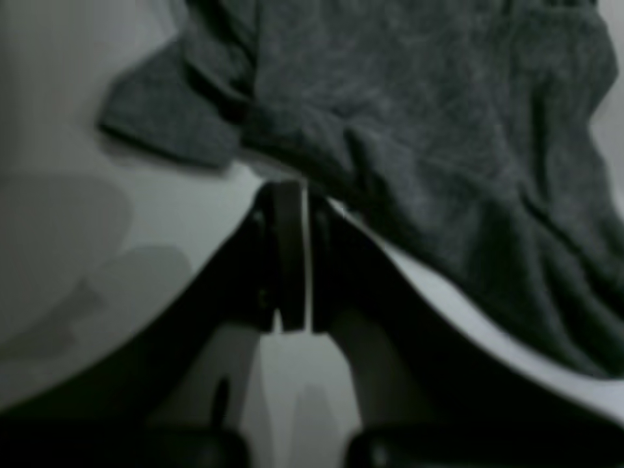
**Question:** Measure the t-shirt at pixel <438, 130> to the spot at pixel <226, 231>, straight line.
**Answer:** approximately 11.4 cm

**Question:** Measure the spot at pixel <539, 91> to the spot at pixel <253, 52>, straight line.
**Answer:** approximately 14.9 cm

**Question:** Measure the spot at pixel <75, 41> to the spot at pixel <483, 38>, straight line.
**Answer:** approximately 21.3 cm

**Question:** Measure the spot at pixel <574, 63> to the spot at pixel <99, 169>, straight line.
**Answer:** approximately 25.0 cm

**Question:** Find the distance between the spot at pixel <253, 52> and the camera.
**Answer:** approximately 17.0 cm

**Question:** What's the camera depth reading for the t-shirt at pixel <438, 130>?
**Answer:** approximately 17.7 cm

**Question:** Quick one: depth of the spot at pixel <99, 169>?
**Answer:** approximately 16.5 cm

